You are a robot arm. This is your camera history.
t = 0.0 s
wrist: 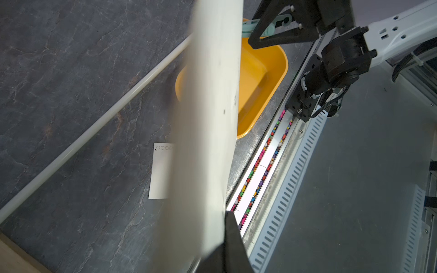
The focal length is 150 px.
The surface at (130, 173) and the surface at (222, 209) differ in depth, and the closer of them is the surface at (222, 209).
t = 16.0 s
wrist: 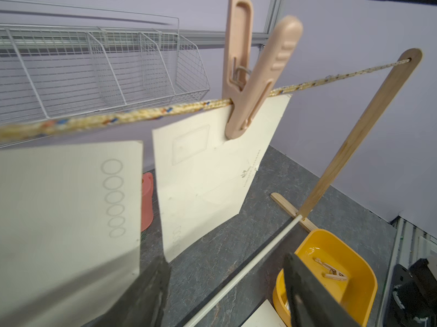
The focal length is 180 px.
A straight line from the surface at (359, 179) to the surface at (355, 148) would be 0.411 m long.
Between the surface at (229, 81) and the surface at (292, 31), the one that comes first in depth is the surface at (292, 31).
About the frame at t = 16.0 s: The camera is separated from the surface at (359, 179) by 0.700 m.
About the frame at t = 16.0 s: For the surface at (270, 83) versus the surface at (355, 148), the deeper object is the surface at (355, 148).
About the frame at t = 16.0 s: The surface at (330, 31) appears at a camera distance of 0.605 m.
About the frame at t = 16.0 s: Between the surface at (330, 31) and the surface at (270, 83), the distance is 0.741 m.
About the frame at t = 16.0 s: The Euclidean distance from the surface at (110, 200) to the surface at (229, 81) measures 0.078 m.
